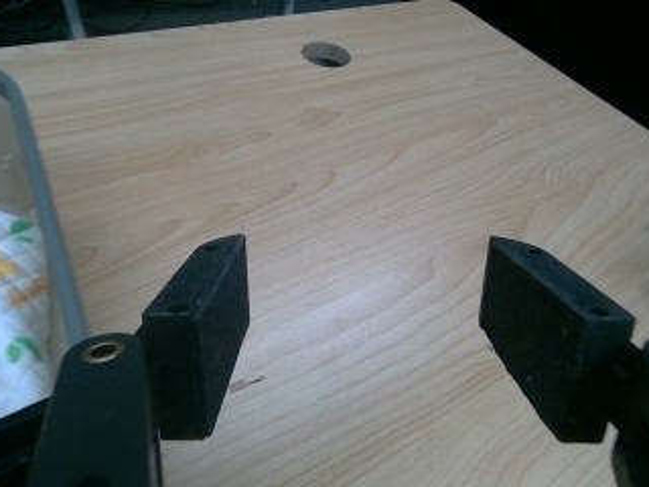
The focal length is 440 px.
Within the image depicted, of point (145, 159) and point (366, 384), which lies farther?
point (145, 159)

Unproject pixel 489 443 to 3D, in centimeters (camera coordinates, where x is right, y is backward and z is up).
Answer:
(8.2, -21.8, -9.9)

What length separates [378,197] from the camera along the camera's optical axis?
0.316 meters

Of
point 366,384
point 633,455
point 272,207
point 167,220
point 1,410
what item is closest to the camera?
point 633,455

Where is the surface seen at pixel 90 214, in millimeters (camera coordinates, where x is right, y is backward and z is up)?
(-143, -268, 18)

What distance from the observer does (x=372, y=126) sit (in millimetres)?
369

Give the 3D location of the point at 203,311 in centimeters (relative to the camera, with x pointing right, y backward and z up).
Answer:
(-2.0, -7.1, -1.1)

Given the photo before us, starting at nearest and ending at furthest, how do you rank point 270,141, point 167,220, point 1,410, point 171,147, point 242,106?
point 1,410, point 167,220, point 171,147, point 270,141, point 242,106

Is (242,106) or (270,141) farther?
(242,106)

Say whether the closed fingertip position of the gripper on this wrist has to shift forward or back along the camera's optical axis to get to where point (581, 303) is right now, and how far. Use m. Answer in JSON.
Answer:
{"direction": "back", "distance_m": 0.042}

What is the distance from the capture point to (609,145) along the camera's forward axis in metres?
0.413

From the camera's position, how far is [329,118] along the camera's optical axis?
368 mm

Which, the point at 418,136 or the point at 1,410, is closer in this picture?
the point at 1,410

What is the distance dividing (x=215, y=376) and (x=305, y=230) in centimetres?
21.1

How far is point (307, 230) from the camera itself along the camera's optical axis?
0.286 metres

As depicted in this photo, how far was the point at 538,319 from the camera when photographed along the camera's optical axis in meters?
0.080

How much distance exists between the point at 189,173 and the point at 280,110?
0.342 ft

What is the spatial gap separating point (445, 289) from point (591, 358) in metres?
0.207

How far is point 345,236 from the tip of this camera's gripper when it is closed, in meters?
0.175

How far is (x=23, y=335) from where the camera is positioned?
171 mm

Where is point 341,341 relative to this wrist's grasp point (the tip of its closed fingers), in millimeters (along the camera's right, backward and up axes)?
(0, -127, -46)

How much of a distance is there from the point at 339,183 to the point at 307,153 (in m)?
0.038

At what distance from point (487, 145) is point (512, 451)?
0.254 meters

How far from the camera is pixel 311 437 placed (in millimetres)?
207

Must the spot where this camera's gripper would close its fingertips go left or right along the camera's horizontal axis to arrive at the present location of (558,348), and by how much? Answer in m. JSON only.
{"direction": "right", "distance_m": 0.030}

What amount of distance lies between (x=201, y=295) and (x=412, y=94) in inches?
15.16

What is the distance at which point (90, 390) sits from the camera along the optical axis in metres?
0.058
